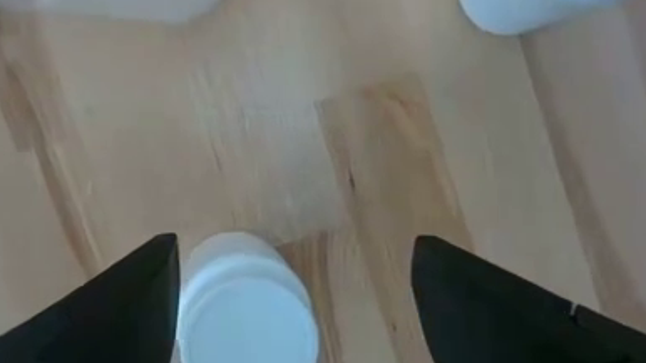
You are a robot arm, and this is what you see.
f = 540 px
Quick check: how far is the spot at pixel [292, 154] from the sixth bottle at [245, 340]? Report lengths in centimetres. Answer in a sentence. The Euclidean distance from the spot at pixel [292, 154] to the sixth bottle at [245, 340] measures 8.9 centimeters.
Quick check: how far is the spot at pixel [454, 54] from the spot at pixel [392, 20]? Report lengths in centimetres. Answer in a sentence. The Euclidean distance from the spot at pixel [454, 54] to the spot at pixel [392, 20] measures 3.0 centimeters.
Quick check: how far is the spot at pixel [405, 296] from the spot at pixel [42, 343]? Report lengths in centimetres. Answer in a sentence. The Euclidean distance from the spot at pixel [405, 296] to the spot at pixel [42, 343] measures 19.4 centimeters.
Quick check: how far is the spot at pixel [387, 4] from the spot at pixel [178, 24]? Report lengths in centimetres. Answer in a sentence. The Euclidean distance from the spot at pixel [387, 4] to the spot at pixel [178, 24] measures 8.7 centimeters.
